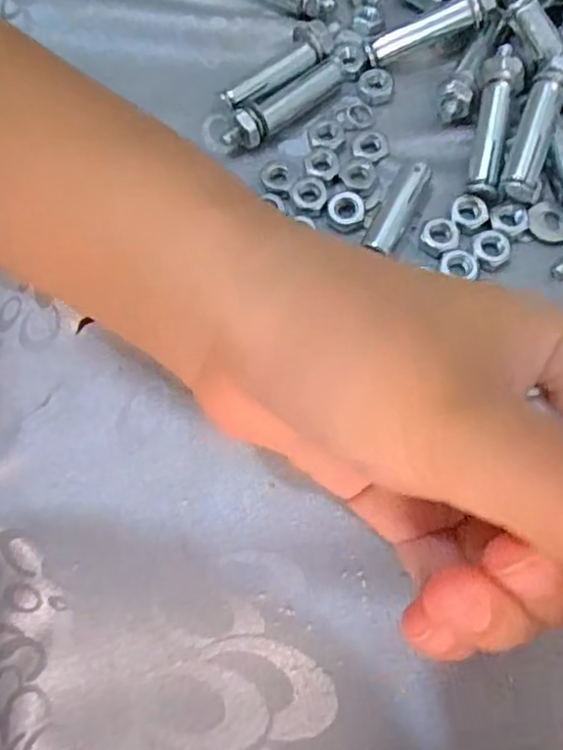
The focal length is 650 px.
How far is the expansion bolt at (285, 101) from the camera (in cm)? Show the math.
Edges: (221, 142), (346, 73)
Real size ≈ 5.3 cm
Size in the image = √((346 − 221)² + (142 − 73)²) = 143 px
Distance from the camera = focal length × real size ÷ size in the image = 650 × 5.3 ÷ 143 = 24.1 cm
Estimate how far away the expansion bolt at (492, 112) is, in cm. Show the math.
Edges: (507, 43), (485, 199)
Real size ≈ 5.7 cm
Size in the image = √((507 − 485)² + (199 − 43)²) = 158 px
Distance from the camera = focal length × real size ÷ size in the image = 650 × 5.7 ÷ 158 = 23.4 cm
